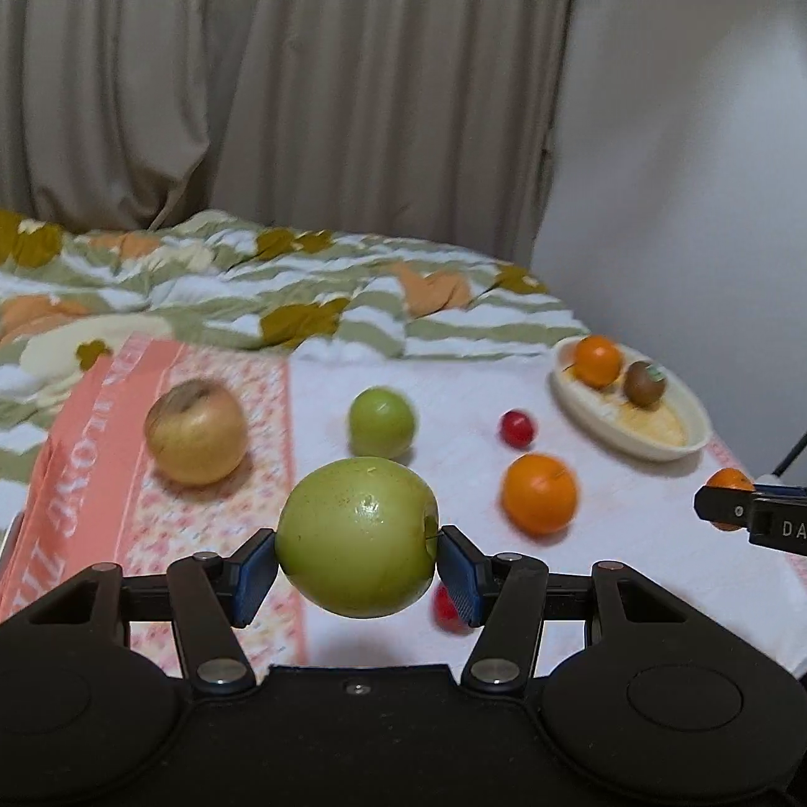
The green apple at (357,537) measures 0.05 m across.
